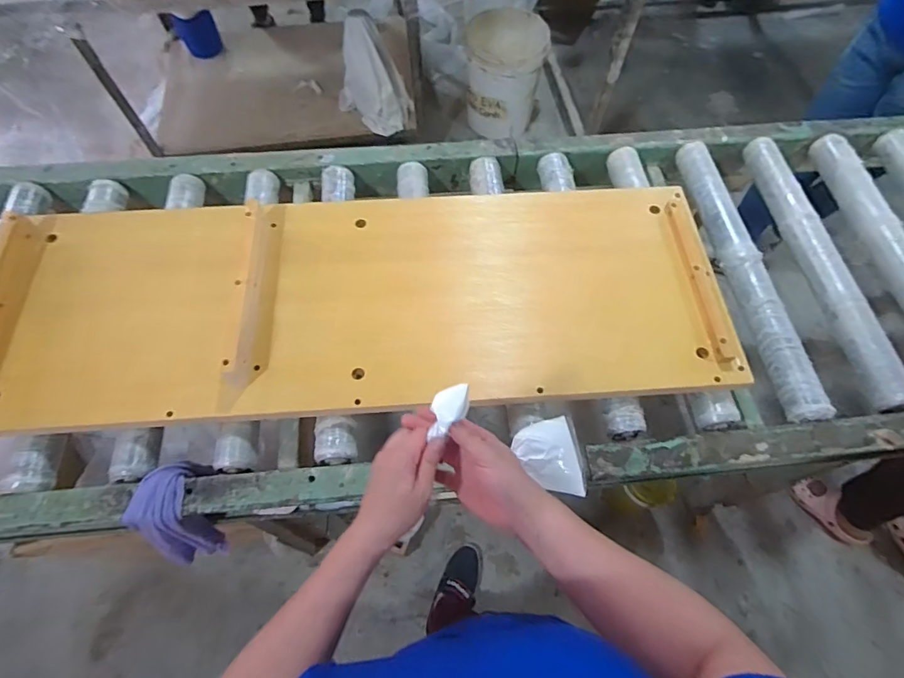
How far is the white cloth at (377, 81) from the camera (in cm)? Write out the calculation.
Edge pixels: (349, 12), (401, 132)
Real size ≈ 46.4 cm
Apparent size = √((401 - 349)² + (132 - 12)²) = 131 px
Focal length ≈ 490 px
Depth = focal length × real size / apparent size = 490 × 46.4 / 131 = 173.6 cm
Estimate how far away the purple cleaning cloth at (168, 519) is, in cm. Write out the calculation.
Edge pixels: (122, 523), (213, 523)
Real size ≈ 13.6 cm
Apparent size = 213 - 122 = 91 px
Depth = focal length × real size / apparent size = 490 × 13.6 / 91 = 73.2 cm
